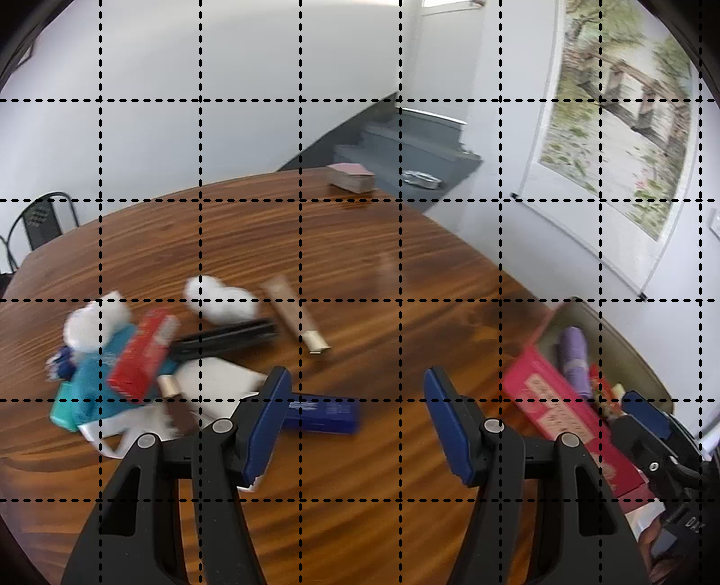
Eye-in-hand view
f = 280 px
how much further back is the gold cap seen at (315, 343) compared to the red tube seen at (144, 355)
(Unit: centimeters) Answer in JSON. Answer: {"answer_cm": 7.5}
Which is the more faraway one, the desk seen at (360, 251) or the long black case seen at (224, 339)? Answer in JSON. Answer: {"answer": "desk"}
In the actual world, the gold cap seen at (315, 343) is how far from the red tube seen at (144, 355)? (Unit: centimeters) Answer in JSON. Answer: {"answer_cm": 15.2}
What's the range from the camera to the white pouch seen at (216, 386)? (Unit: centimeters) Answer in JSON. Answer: {"answer_cm": 19.5}
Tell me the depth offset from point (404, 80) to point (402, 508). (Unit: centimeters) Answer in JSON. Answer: {"answer_cm": -140.8}
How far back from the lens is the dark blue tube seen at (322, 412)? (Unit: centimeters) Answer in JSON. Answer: {"answer_cm": 19.0}
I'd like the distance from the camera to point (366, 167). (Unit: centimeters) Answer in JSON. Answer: {"answer_cm": 150.9}
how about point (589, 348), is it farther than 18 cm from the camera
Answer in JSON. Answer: {"answer": true}
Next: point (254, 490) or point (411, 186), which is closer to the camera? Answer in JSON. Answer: {"answer": "point (254, 490)"}
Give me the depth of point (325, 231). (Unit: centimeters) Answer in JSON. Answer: {"answer_cm": 43.5}
